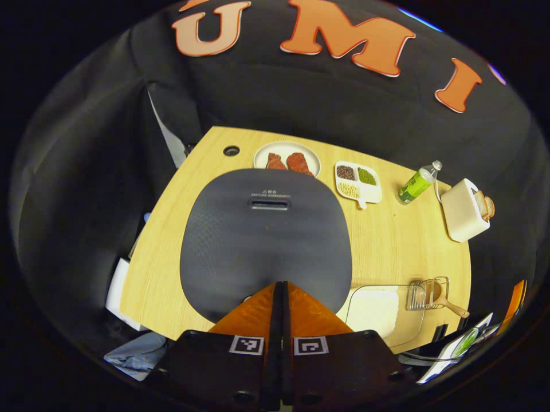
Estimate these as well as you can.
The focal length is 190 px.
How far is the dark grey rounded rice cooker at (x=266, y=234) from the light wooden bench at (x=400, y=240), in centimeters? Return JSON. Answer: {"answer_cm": 43.4}
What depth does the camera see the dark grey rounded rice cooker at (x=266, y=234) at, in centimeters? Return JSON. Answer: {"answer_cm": 21.5}
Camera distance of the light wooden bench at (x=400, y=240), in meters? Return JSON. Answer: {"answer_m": 0.428}
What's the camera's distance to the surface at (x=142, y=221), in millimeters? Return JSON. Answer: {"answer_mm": 888}
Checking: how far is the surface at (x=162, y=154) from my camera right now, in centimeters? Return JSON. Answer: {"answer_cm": 93.4}
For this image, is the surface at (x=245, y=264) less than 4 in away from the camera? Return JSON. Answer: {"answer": false}
